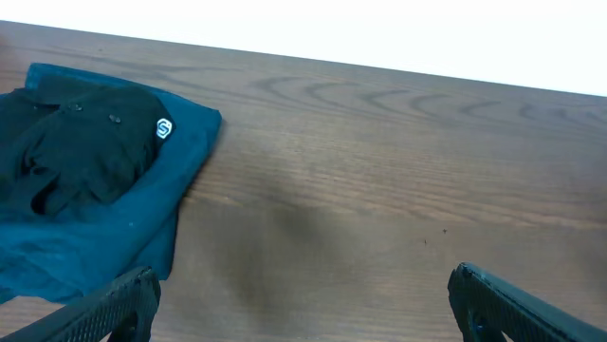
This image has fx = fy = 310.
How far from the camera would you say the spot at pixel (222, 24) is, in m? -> 0.581
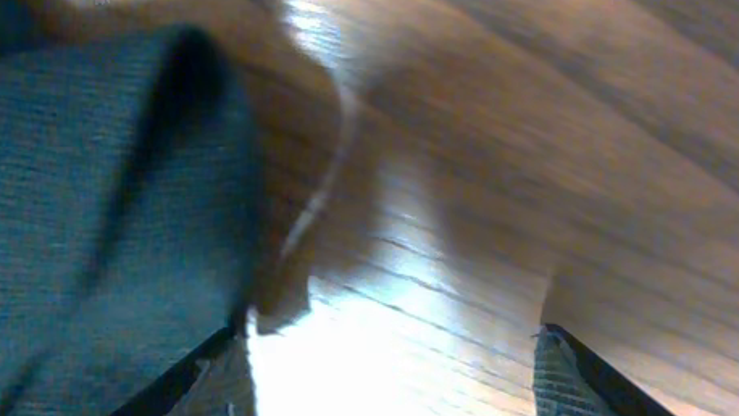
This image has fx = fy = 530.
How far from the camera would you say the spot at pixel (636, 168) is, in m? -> 0.086
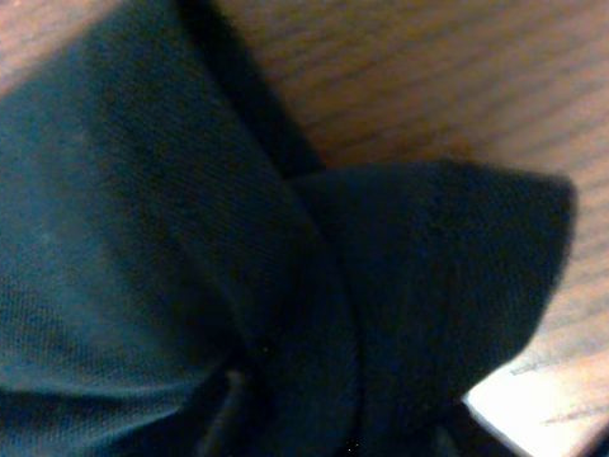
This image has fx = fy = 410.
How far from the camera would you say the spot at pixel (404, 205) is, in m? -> 0.078
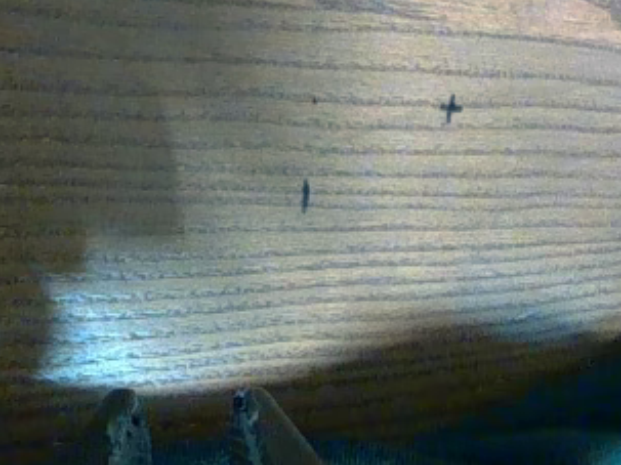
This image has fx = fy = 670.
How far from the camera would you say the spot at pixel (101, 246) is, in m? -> 0.113
